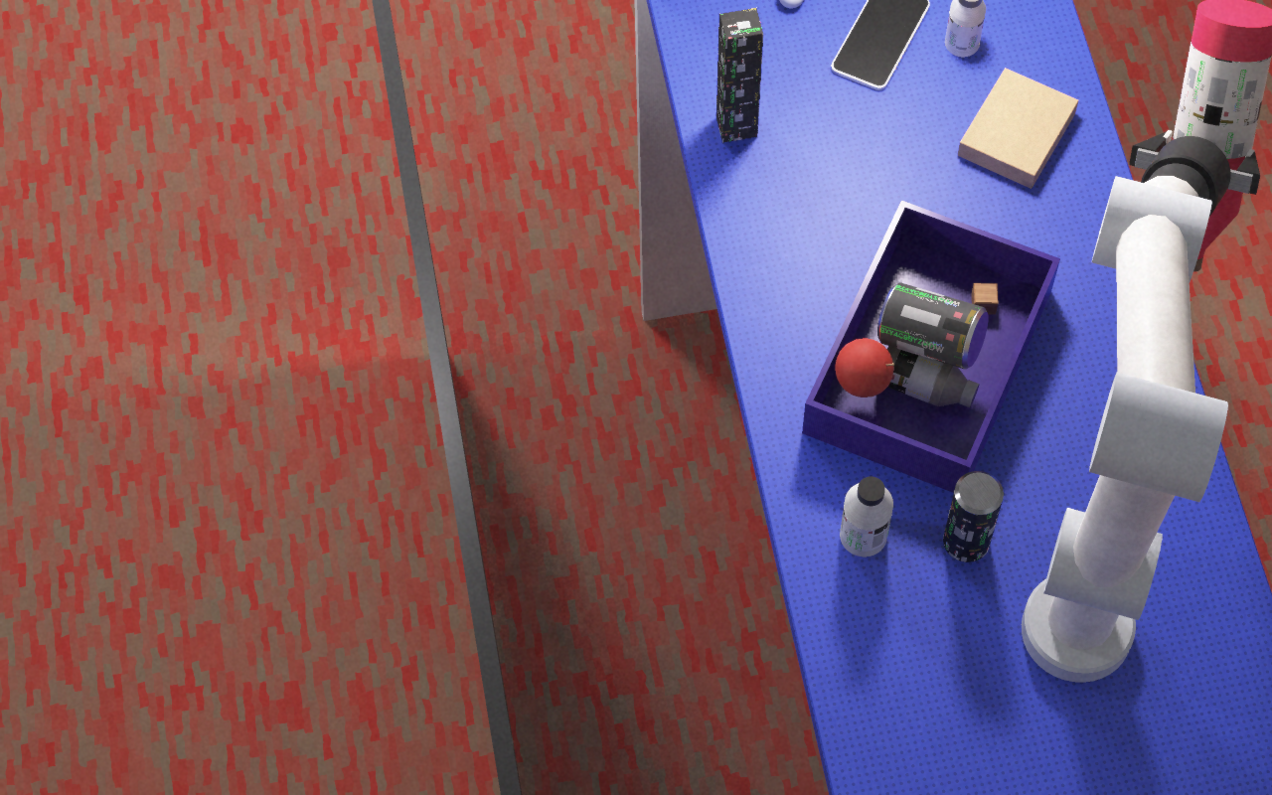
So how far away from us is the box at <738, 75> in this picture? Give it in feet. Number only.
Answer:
9.4
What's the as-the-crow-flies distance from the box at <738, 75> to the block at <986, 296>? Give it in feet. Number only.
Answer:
1.3
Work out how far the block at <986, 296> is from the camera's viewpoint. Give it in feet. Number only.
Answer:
9.3
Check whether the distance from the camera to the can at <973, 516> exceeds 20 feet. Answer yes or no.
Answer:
no
